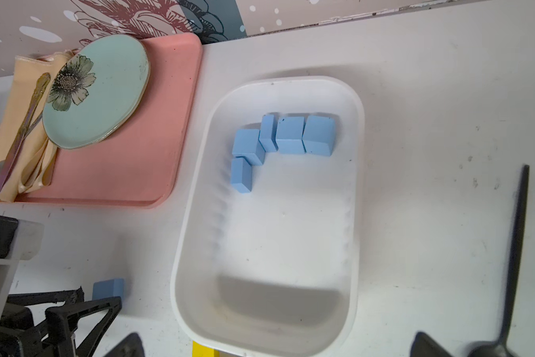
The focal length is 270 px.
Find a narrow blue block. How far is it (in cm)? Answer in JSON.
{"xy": [246, 148], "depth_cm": 30.5}
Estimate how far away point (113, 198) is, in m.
0.371
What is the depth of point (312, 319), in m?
0.261
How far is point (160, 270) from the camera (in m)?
0.323
